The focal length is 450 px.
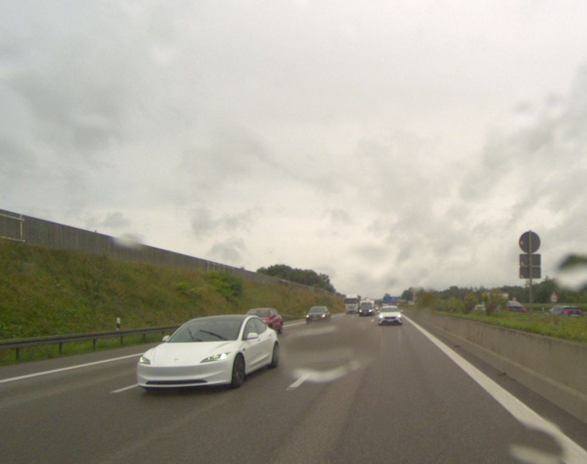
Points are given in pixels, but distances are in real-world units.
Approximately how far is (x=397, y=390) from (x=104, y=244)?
40753mm

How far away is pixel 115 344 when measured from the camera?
23.8 m

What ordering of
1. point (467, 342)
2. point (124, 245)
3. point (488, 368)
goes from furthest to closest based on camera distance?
point (124, 245) > point (467, 342) > point (488, 368)

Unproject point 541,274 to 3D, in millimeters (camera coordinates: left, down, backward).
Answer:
(-8341, 1307, -13759)

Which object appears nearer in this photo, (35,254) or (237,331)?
(237,331)

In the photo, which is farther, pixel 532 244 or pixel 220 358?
pixel 532 244

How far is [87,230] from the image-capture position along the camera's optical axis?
141ft

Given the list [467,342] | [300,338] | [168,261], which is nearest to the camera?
[467,342]

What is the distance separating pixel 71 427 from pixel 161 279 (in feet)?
131

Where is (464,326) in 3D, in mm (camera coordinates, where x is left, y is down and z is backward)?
(-6031, 3222, -14749)

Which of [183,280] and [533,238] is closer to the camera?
[533,238]

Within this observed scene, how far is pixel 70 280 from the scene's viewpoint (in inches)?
1291

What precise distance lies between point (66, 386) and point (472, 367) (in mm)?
9682

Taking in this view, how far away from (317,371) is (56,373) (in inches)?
305

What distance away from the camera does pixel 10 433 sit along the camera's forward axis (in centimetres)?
719

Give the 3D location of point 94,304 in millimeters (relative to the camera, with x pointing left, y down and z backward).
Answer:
(11623, 4694, -30832)

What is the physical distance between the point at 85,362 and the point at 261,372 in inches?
355

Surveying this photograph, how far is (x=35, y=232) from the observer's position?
123 ft

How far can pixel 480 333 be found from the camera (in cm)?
1181

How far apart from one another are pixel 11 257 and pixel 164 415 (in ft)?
89.6

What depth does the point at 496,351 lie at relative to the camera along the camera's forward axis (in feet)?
31.3

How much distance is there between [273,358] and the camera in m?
11.5

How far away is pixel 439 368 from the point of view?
10.5m
